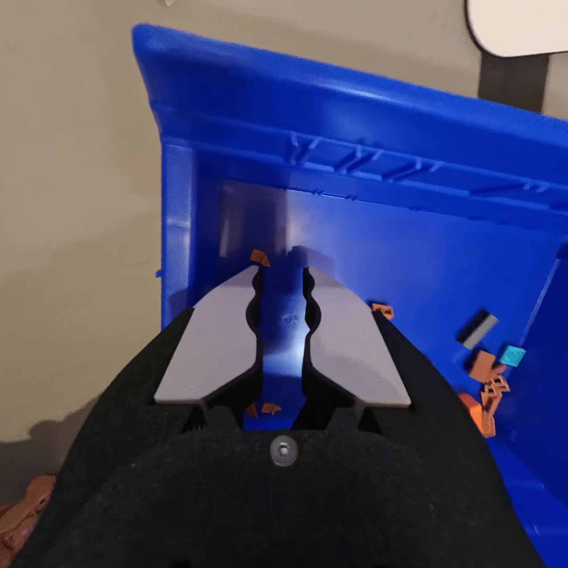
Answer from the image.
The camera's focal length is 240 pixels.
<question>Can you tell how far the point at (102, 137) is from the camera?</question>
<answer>13.9 cm</answer>
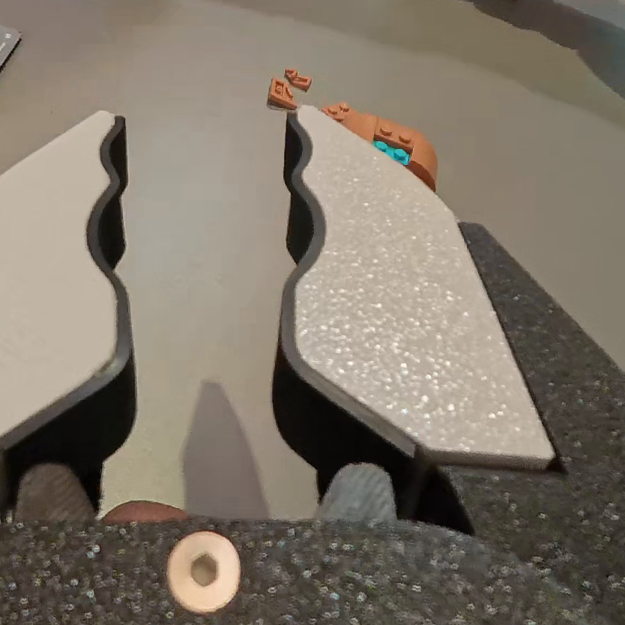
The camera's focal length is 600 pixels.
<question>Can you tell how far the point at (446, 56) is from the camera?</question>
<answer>37.5 cm</answer>
